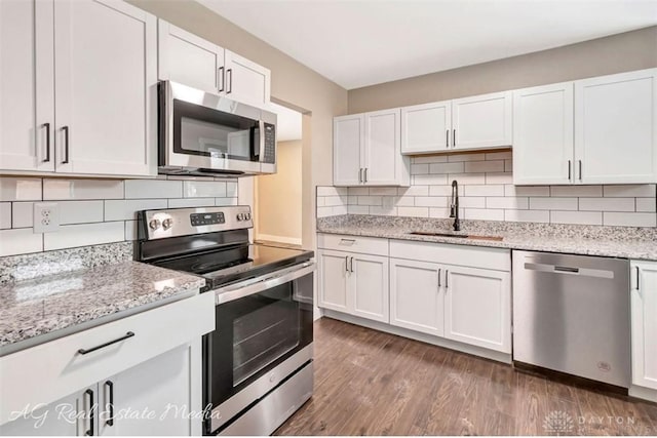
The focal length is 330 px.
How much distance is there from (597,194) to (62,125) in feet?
10.7

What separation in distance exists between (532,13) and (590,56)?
2.54 feet

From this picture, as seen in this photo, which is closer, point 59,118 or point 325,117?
point 59,118

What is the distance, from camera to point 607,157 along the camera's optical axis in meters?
2.24

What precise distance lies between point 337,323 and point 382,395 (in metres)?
1.18

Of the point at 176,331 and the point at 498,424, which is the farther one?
the point at 498,424

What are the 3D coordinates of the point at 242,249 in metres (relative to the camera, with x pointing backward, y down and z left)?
(-2.03, 0.19, 0.53)

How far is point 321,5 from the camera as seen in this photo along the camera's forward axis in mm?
2062

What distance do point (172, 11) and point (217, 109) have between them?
2.59 feet

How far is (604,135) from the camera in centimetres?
224

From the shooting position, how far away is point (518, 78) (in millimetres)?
2787

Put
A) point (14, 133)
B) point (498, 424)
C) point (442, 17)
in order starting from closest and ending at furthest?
point (14, 133)
point (498, 424)
point (442, 17)

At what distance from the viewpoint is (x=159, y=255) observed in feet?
5.70

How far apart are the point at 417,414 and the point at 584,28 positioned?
2830mm

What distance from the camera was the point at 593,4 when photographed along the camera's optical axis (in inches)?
80.6

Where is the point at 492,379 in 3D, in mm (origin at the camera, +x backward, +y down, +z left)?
(-2232, 1080, -1104)

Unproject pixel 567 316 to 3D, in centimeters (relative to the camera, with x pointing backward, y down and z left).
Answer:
(-212, 62, -153)

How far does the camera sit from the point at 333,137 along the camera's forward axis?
346 cm

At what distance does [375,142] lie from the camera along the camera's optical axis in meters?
3.21

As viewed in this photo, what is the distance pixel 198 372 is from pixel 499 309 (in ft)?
6.68

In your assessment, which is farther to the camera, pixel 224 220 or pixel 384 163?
pixel 384 163

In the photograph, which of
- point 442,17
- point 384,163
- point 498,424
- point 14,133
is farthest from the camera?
point 384,163

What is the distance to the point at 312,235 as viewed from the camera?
321 centimetres
